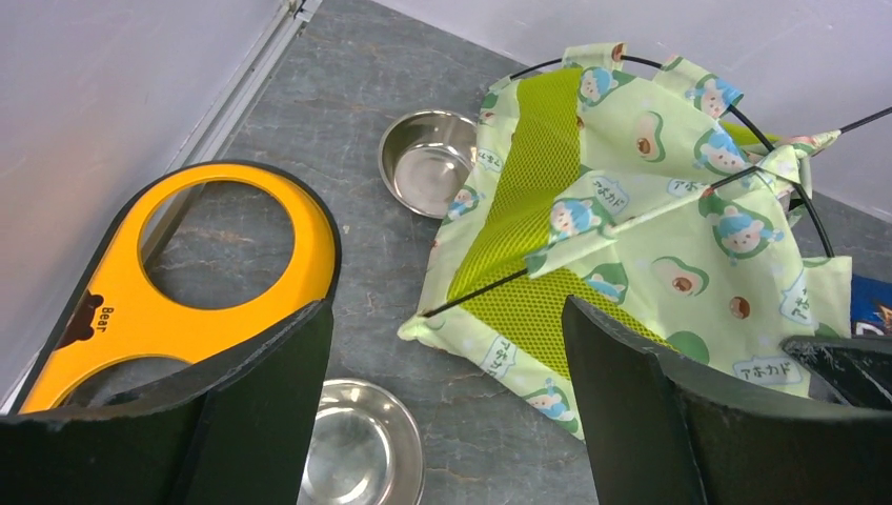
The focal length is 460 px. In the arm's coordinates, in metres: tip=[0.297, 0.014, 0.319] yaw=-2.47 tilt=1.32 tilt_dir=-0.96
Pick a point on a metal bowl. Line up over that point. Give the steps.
Metal bowl: pixel (428, 141)
Where the gripper would land: (375, 404)
Gap right in the picture ~ 0.041 m
Gap up in the picture ~ 0.297 m
Picture right, in the arm's axes = (cos(yaw), sin(yaw)) = (cos(-2.47), sin(-2.47)) = (-0.783, -0.622)
Picture up, in the arm's axes = (-sin(yaw), cos(yaw)) = (0.622, -0.783)
Move = gap right * picture right + gap up * picture up = 0.041 * (-0.783, -0.622) + 0.297 * (0.622, -0.783) = (0.153, -0.258) m
New position = tip + move = (0.297, 0.014) + (0.153, -0.258) = (0.450, -0.244) m
Length of the move = sqrt(0.153**2 + (-0.258)**2) = 0.300 m
Already lined up (within 0.02 m)? 0.300 >= 0.02, so no
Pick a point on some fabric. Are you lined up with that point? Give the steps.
Fabric: pixel (586, 205)
Where the gripper would land: (375, 404)
Gap right in the picture ~ 0.138 m
Gap up in the picture ~ 0.134 m
Picture right, in the arm's axes = (cos(yaw), sin(yaw)) = (cos(-2.47), sin(-2.47)) = (-0.783, -0.622)
Picture up, in the arm's axes = (-sin(yaw), cos(yaw)) = (0.622, -0.783)
Move = gap right * picture right + gap up * picture up = 0.138 * (-0.783, -0.622) + 0.134 * (0.622, -0.783) = (-0.025, -0.191) m
New position = tip + move = (0.297, 0.014) + (-0.025, -0.191) = (0.272, -0.177) m
Length of the move = sqrt((-0.025)**2 + (-0.191)**2) = 0.193 m
Lined up (within 0.02 m)? 0.193 >= 0.02, so no
